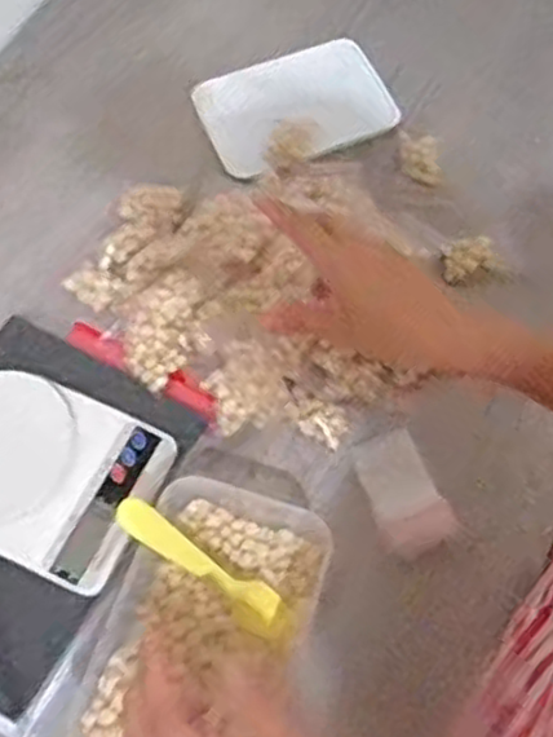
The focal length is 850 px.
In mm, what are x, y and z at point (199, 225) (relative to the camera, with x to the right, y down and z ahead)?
(-65, -125, 738)

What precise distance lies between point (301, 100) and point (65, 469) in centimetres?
41.8

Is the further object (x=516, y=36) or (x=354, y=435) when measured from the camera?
(x=516, y=36)

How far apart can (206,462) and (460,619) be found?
0.23m

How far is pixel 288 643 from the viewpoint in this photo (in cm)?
64.9

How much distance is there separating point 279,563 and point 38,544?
17.9 centimetres

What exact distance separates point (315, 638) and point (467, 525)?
0.14 m

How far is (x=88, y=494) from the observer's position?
0.68 meters

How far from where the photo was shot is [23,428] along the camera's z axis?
681 mm

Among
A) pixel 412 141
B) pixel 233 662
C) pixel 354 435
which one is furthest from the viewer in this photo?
pixel 412 141

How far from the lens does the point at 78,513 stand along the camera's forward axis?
2.215ft

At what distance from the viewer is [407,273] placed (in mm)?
733

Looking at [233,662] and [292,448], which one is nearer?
[233,662]

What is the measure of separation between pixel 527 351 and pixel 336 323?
0.555 feet

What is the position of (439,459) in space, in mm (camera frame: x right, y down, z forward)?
(135, 73, 698)

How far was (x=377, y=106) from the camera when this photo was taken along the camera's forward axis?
0.84m

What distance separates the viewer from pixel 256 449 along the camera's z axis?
0.72 metres

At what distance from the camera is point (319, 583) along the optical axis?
2.135 ft

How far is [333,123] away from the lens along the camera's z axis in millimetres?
830

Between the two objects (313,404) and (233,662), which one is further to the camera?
(313,404)

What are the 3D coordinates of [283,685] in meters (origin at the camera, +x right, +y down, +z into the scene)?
(0.008, 0.225, 0.639)

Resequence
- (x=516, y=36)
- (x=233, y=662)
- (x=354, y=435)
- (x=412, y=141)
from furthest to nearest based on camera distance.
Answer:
(x=516, y=36)
(x=412, y=141)
(x=354, y=435)
(x=233, y=662)

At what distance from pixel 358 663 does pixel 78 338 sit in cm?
36.1
